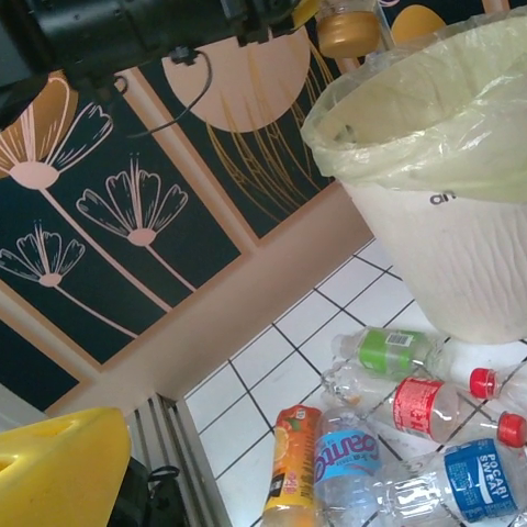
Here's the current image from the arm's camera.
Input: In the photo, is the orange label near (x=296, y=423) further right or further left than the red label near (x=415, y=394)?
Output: Left.
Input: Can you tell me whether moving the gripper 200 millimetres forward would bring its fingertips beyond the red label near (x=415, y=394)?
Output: No.
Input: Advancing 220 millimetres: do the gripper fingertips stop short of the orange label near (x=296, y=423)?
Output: Yes.
